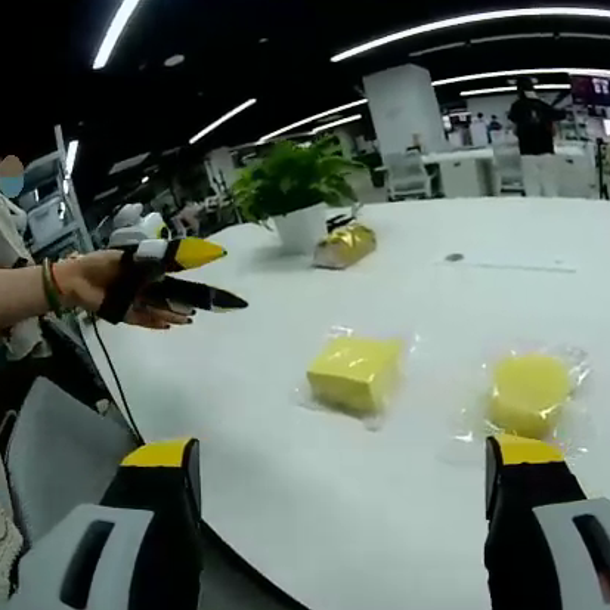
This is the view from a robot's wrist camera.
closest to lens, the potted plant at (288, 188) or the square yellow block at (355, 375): The square yellow block
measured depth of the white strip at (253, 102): 175.8in
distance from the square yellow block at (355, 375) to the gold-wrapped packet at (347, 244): 17.2in
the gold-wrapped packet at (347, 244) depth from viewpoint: 27.3in
